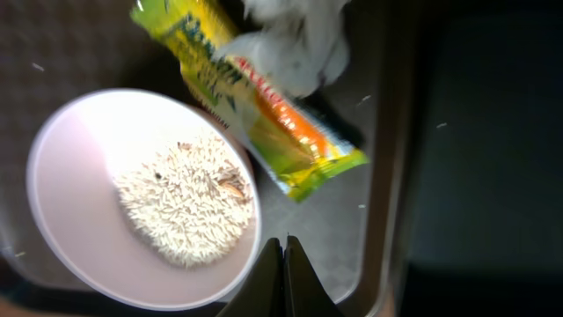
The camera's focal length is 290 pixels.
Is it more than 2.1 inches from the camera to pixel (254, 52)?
Yep
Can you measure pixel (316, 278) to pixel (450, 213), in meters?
0.144 meters
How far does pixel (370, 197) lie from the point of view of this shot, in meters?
0.175 meters
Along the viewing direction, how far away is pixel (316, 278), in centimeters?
6.6 centimeters
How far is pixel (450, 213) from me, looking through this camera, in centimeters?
17.3 centimeters
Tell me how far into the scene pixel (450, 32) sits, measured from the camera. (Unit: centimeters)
14.5 centimeters
